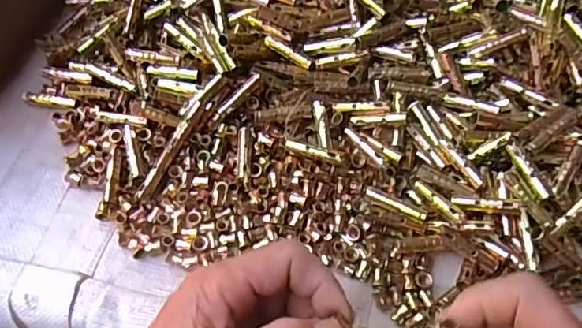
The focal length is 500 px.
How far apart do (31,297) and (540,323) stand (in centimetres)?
27.5

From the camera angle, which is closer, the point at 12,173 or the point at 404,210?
the point at 404,210

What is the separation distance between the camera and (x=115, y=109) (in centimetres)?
36.3

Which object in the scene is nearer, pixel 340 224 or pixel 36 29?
pixel 340 224

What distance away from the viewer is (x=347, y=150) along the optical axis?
0.339 metres

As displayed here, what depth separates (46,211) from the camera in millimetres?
336

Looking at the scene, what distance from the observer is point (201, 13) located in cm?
39.3

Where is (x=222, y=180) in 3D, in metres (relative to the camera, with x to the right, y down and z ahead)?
(-0.046, 0.011, 0.333)

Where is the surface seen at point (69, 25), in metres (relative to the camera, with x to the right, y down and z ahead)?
(-0.181, -0.113, 0.409)

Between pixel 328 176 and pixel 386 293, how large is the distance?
0.084m

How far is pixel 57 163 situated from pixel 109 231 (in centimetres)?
6.9

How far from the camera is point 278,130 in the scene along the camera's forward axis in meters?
0.348

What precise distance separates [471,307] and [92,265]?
22.7 cm

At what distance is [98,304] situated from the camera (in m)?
0.296

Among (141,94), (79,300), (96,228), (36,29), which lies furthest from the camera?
(36,29)

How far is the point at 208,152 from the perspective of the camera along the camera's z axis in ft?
1.128

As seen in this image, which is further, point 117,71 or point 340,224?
point 117,71

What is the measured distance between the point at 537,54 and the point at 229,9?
0.233 meters

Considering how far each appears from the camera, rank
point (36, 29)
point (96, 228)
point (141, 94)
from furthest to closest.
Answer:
point (36, 29) > point (141, 94) > point (96, 228)

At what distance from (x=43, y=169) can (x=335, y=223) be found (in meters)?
0.207

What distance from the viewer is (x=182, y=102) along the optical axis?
1.169 feet

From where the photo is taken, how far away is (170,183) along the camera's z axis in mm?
333

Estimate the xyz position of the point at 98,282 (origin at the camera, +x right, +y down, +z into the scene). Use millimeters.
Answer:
(-119, 73, 307)
